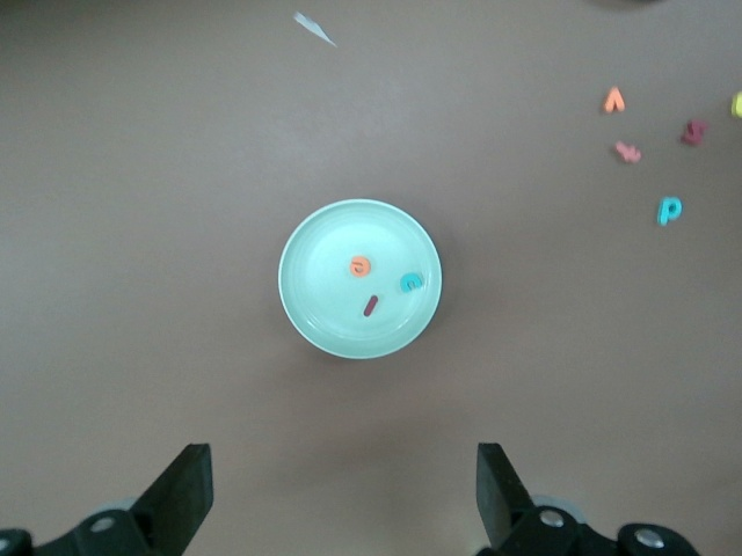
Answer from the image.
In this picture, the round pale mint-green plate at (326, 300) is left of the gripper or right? Left
